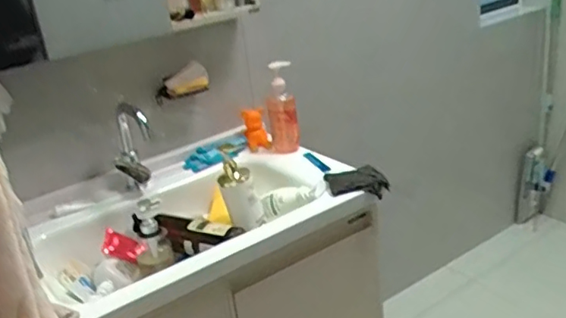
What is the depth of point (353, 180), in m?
1.258
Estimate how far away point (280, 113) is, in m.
1.462
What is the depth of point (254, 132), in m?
1.556
